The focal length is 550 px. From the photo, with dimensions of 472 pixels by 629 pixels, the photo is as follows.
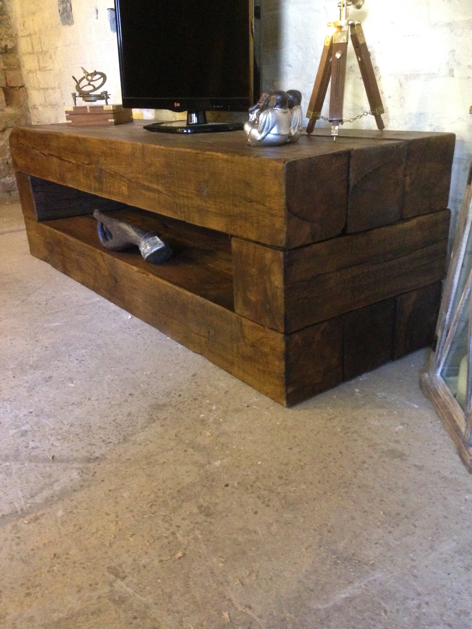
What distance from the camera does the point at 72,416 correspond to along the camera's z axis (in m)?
1.37

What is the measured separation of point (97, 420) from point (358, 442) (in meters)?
0.62

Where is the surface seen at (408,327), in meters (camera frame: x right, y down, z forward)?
(0.48, 0.04, 1.54)

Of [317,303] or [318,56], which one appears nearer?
[317,303]

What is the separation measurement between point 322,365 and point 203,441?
355 mm

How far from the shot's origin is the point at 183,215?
58.1 inches

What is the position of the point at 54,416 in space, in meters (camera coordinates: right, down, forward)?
(-0.45, 0.25, 1.37)

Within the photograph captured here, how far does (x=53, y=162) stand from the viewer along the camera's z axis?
2.16 metres

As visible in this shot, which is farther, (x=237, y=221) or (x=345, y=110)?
(x=345, y=110)

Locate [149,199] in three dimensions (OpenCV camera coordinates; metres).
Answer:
(-0.25, -0.33, 1.60)

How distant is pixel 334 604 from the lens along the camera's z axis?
83cm

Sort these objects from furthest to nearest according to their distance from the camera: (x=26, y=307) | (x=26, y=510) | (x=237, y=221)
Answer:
(x=26, y=307) → (x=237, y=221) → (x=26, y=510)

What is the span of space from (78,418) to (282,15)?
1.54m

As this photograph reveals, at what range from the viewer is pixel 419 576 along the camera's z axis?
2.86ft

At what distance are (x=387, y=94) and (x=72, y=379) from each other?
1.27m

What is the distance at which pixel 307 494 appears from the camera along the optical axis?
3.49ft

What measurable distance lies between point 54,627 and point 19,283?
5.70ft

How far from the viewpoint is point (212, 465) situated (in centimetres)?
116

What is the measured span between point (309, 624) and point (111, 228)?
156 cm

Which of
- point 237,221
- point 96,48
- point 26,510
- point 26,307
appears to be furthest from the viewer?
point 96,48

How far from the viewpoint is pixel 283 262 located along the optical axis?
1.21 meters

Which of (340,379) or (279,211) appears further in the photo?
(340,379)

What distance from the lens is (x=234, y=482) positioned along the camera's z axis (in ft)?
3.63
